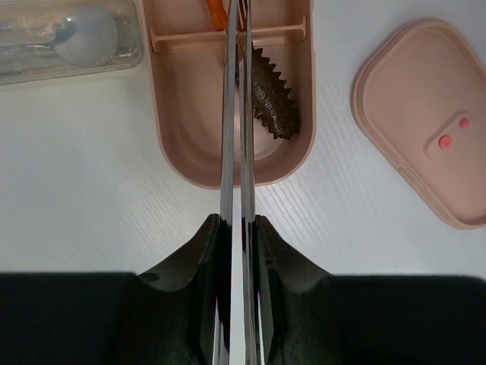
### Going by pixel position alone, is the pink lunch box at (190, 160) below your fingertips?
no

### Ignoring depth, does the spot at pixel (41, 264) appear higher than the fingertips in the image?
no

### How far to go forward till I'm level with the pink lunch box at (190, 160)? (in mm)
around 78 millimetres

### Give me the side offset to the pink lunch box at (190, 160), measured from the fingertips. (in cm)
left: 3.9 centimetres

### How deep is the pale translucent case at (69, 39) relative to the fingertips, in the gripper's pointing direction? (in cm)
around 11.3 centimetres

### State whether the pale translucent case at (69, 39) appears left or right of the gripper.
left

